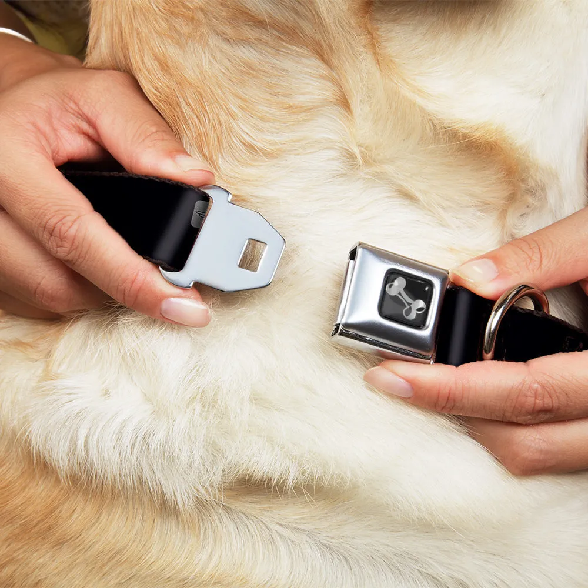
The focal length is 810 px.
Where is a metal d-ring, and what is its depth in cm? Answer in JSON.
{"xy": [503, 310], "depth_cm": 25.1}
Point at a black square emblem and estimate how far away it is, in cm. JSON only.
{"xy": [406, 299], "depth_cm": 24.8}
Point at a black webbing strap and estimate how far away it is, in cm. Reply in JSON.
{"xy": [146, 211], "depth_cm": 25.5}
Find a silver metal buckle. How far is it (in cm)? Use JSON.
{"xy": [229, 248], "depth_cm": 24.9}
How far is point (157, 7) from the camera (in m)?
0.261
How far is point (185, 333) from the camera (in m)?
0.264
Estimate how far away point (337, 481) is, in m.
0.255
